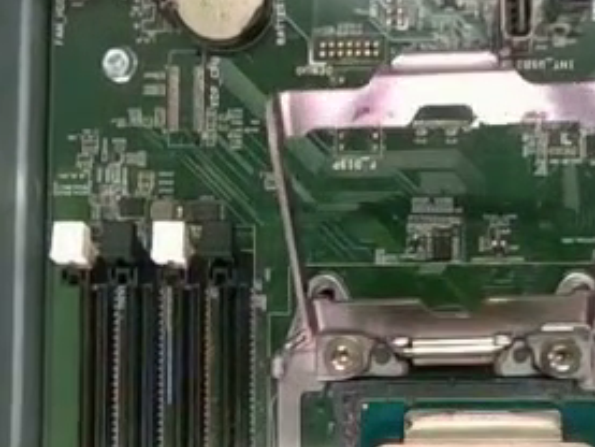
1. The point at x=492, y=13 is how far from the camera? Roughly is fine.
7 in
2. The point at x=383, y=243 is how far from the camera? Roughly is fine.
7 in
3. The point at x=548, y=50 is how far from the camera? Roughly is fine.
7 in
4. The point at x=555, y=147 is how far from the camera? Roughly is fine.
7 in
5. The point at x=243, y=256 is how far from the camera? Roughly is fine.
8 in
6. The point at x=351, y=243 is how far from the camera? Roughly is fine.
7 in
